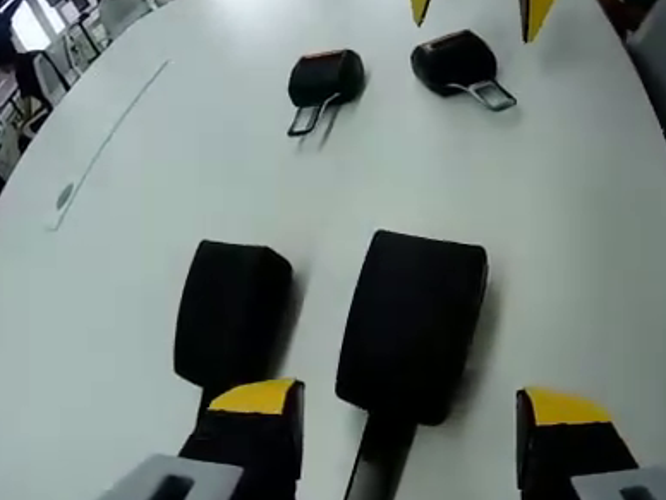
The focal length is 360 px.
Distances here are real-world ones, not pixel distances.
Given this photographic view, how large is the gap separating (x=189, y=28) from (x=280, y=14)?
0.762 ft

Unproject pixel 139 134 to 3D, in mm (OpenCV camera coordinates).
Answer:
(-229, -123, 365)

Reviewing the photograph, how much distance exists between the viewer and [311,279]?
20.2cm

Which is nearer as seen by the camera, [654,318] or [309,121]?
[654,318]

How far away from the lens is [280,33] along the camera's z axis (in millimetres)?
371

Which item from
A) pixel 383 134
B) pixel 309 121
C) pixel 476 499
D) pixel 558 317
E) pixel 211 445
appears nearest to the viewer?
pixel 211 445

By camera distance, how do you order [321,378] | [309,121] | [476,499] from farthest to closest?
[309,121] → [321,378] → [476,499]

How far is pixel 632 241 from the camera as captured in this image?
144 millimetres

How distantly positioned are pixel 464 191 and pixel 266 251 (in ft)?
0.372

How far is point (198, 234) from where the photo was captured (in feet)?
0.821

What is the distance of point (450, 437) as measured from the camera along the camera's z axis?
0.463 feet

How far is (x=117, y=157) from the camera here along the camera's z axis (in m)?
0.362

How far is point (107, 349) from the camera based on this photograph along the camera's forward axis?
0.767ft

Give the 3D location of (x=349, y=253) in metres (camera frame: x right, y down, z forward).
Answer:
(0.009, 0.002, 0.202)

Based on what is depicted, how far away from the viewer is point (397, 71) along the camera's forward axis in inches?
10.42

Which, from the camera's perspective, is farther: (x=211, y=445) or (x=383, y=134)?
(x=383, y=134)

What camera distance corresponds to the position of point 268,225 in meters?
0.230

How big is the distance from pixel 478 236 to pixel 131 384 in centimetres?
24.2

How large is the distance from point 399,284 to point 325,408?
0.072m

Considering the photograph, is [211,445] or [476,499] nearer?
[211,445]

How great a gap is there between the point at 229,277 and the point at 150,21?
873 mm

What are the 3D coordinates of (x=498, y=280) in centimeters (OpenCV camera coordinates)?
(8.0, 1.6, 16.5)

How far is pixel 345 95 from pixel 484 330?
0.633ft
